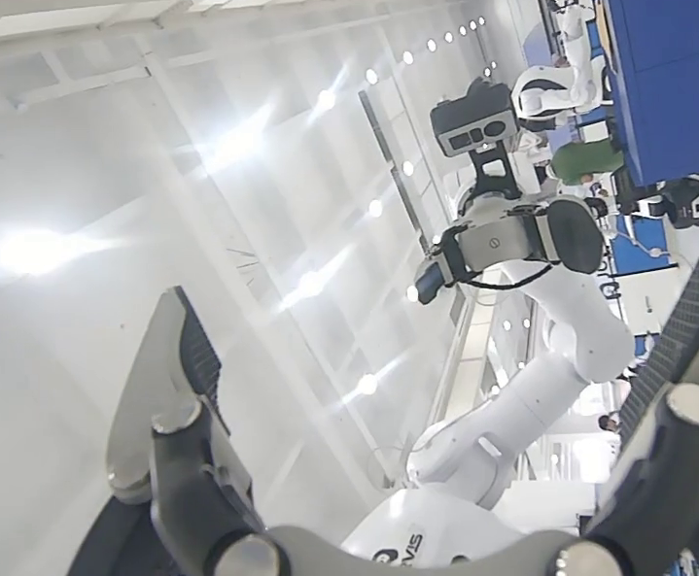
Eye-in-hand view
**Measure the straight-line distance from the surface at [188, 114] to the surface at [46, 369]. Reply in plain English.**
Roughly 269.4 centimetres.

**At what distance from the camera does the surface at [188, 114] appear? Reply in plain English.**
I'd say 484.3 centimetres.

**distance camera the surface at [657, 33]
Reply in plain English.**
The surface at [657, 33] sits about 102.7 centimetres away.

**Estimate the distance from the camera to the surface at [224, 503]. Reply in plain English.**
Roughly 7.3 centimetres.

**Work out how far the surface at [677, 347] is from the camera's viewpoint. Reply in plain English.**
Roughly 7.7 centimetres from the viewpoint.

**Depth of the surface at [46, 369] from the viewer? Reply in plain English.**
Looks like 376.9 centimetres.

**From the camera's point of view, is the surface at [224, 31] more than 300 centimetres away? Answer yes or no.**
Yes

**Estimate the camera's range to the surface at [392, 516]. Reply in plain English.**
Roughly 55.5 centimetres.

